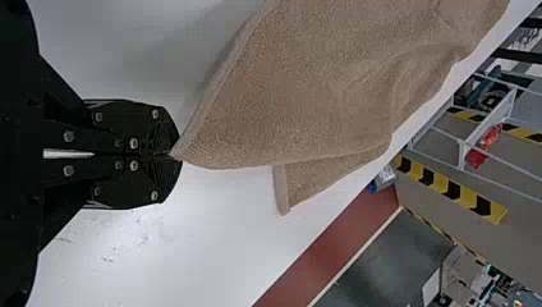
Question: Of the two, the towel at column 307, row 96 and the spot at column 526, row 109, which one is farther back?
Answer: the spot at column 526, row 109

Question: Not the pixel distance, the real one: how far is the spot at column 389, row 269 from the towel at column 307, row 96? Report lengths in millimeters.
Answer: 3948 millimeters

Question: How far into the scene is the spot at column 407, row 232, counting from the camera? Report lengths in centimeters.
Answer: 335.4 centimeters

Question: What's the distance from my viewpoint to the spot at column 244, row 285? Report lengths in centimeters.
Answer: 41.7 centimeters

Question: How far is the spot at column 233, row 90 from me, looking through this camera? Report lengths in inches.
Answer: 10.1 inches

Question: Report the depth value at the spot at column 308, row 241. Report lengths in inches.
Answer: 18.3 inches

